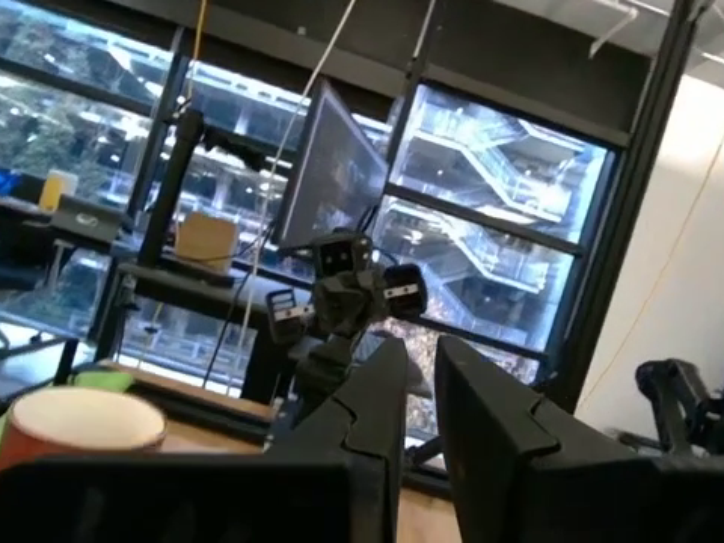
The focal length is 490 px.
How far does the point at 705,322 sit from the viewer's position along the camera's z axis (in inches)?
135.71

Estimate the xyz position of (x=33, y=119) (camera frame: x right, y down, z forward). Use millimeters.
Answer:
(-2308, -1068, 3486)

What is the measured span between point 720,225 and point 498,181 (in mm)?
1632

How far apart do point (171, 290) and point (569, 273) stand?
10.319 feet

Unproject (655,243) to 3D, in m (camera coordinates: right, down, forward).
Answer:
(2.137, -0.204, 3.470)

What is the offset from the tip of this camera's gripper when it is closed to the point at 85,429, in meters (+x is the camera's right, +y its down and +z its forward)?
(-0.185, 0.078, 0.196)

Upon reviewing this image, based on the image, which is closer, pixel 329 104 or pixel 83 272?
pixel 329 104

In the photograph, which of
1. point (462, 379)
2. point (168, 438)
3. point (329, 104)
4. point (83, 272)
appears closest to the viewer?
point (462, 379)

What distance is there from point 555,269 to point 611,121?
1.24m

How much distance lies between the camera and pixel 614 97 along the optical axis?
368.4 cm

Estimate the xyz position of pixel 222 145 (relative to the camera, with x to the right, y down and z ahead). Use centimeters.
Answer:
(-35.5, -32.2, 125.9)

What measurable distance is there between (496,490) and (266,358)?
1.15 meters

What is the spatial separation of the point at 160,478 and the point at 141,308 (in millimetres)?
1308

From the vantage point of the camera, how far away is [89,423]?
31.7 centimetres

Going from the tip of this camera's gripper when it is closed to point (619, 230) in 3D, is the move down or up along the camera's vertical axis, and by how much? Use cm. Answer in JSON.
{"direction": "up", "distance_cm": 8.7}

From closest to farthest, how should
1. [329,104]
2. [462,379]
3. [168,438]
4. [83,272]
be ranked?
[462,379] → [168,438] → [329,104] → [83,272]

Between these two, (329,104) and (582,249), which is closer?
(329,104)

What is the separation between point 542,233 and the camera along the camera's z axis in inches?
142.20

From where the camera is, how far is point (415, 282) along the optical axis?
605mm

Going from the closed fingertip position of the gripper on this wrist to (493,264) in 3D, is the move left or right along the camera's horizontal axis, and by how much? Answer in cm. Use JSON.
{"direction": "right", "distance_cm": 96.7}

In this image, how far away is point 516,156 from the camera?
370.1 centimetres

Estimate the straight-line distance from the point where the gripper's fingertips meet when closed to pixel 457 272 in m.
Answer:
3.56

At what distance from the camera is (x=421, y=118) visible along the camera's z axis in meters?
3.69

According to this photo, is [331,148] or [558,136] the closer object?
[331,148]

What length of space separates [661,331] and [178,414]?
366.8 centimetres

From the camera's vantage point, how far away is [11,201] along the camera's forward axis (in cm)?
225.7

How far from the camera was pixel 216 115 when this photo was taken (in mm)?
3534
